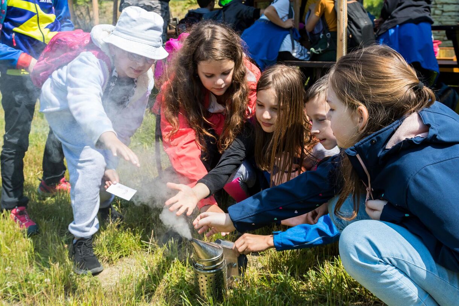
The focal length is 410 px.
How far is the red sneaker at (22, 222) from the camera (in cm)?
313.5
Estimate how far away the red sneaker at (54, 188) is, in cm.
367.2
